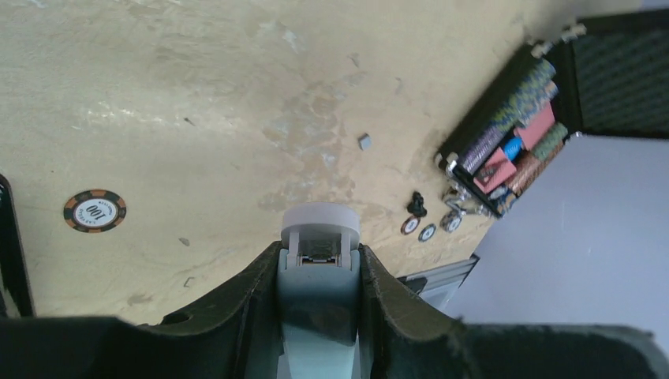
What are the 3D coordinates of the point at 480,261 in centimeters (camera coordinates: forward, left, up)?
(82.3, -34.4, -16.9)

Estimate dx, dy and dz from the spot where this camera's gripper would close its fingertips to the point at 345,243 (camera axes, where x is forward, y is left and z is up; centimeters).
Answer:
(-2.6, -1.0, 0.6)

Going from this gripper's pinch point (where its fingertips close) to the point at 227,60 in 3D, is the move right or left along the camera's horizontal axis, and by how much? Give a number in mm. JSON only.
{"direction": "left", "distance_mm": 77}

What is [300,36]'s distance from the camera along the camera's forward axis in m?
0.276

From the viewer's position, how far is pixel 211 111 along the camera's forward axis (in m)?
0.270

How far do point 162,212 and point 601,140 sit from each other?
0.742 meters

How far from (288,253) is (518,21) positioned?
17.73 inches

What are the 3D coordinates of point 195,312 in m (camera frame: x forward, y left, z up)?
(0.074, 0.032, -0.026)

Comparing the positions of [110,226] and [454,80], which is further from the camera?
[454,80]

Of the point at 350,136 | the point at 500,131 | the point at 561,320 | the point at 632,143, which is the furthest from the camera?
the point at 561,320

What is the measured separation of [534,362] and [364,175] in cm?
39.1

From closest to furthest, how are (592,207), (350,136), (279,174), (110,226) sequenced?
(110,226), (279,174), (350,136), (592,207)

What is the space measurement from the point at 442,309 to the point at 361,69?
2.493 ft

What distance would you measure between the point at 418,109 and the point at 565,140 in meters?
0.398

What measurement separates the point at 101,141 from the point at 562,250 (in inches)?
30.82

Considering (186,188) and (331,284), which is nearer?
(331,284)

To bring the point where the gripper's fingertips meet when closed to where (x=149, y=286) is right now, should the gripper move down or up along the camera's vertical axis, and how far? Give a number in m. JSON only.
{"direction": "down", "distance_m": 0.069}

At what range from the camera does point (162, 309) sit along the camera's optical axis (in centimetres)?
35.9

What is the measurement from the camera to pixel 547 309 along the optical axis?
0.708m

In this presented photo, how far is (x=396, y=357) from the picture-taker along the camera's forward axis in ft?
0.102

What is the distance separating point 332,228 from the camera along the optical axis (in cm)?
12.2

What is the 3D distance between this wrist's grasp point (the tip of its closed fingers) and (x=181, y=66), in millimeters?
180

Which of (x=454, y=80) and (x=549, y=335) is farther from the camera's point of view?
(x=454, y=80)

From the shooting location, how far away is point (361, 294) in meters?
0.087

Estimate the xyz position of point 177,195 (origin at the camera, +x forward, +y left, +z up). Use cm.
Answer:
(29.5, 14.2, -0.3)

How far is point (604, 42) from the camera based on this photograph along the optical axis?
416mm

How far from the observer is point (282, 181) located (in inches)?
13.83
